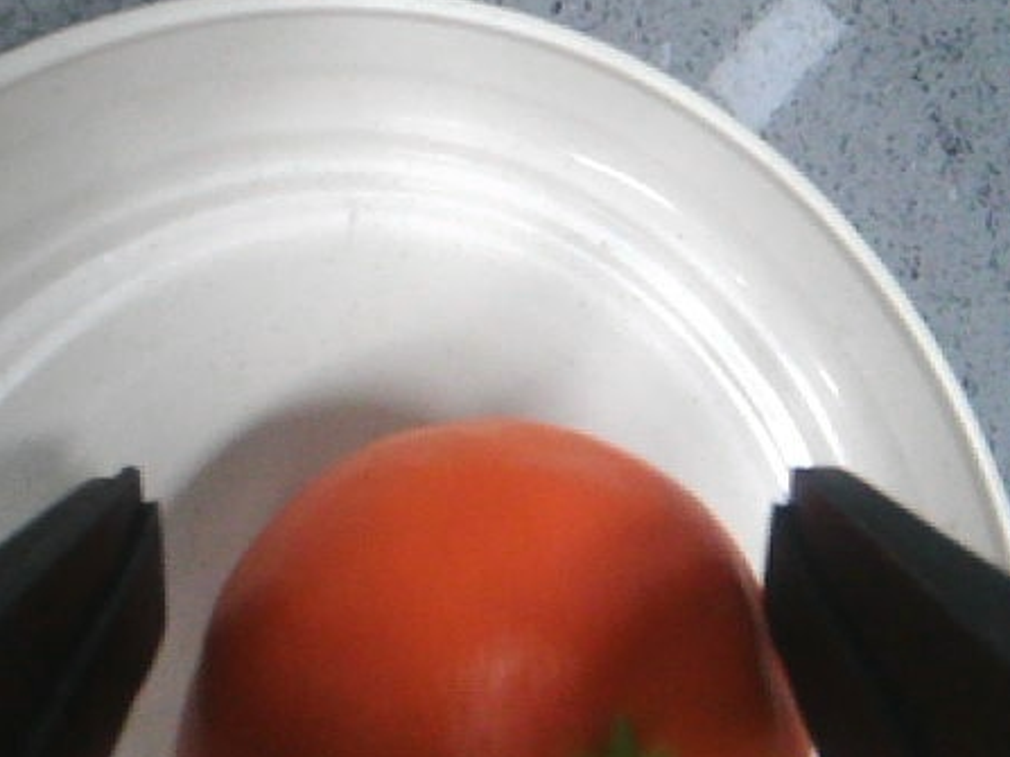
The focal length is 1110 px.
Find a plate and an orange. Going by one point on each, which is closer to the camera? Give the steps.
Plate: at (353, 247), depth: about 16.9 cm
Orange: at (500, 665), depth: about 9.7 cm
Depths: 9.7 < 16.9
Closer: orange
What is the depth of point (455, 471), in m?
0.113
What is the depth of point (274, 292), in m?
0.164
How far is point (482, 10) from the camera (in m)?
0.156
